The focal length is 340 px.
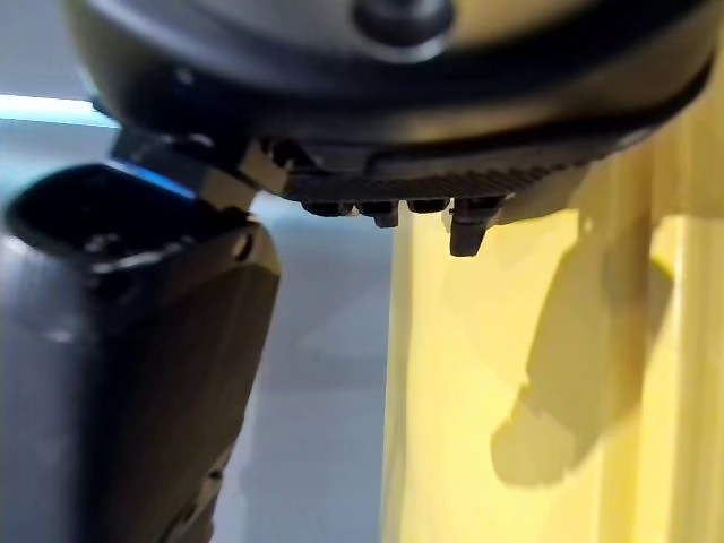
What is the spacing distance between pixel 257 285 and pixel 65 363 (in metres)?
0.030

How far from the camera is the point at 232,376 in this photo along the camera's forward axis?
0.211ft

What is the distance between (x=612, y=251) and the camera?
89mm

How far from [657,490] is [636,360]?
2.7cm

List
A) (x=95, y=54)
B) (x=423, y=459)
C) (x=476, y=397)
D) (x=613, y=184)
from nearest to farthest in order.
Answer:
(x=95, y=54), (x=613, y=184), (x=476, y=397), (x=423, y=459)

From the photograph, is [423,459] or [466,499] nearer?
[466,499]

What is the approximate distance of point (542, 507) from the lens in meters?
0.119

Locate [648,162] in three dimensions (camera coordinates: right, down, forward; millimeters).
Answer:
(66, -28, 81)

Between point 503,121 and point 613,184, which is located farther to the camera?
point 613,184

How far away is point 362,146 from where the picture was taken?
0.055m

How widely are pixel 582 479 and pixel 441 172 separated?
0.326 ft

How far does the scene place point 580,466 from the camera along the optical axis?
0.331ft

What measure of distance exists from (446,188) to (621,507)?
90 mm

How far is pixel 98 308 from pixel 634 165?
0.377ft

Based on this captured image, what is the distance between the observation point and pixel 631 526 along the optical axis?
0.272 ft

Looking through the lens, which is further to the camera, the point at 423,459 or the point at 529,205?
the point at 423,459

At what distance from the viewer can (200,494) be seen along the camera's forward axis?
66mm

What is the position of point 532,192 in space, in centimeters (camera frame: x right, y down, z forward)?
(5.8, -3.1, 12.3)

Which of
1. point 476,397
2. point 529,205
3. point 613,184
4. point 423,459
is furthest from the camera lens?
point 423,459

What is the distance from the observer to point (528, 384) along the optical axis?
0.129 metres

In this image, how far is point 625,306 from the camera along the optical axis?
8.5 centimetres

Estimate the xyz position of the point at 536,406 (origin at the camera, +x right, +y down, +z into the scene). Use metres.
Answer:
(0.060, 0.046, 0.123)

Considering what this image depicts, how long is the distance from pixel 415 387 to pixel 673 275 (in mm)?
221
